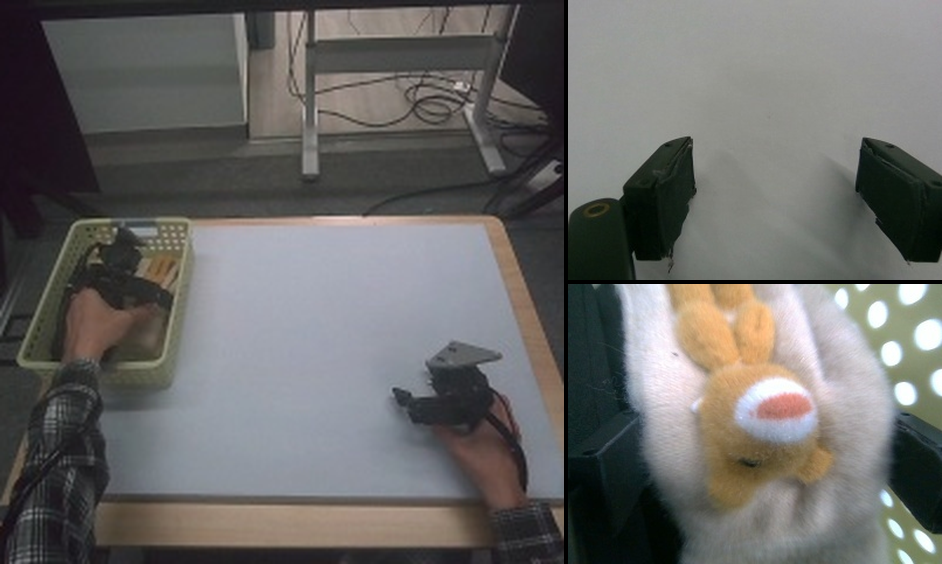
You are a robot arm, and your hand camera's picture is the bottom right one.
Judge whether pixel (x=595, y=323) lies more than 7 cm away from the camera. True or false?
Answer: True.
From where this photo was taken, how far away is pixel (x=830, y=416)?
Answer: Roughly 8.1 cm.
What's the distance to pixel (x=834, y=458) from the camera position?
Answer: Roughly 8.3 cm.
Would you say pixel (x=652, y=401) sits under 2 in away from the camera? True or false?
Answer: False.
